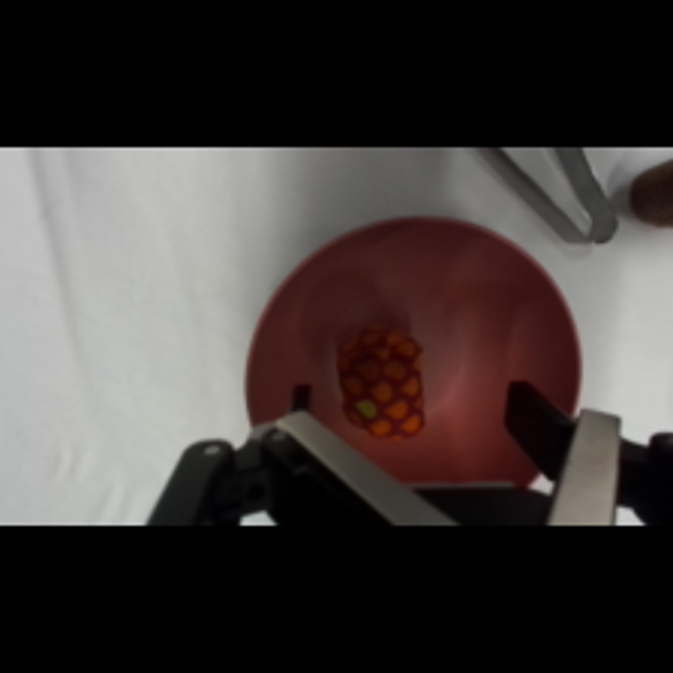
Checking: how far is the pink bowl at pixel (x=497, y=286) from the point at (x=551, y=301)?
That's roughly 0.03m.
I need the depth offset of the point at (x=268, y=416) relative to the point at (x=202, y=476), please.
Looks like 0.11m.
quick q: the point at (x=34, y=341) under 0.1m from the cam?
No
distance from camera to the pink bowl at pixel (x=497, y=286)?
That's 0.21m.
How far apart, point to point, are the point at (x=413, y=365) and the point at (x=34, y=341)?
Roughly 0.25m.
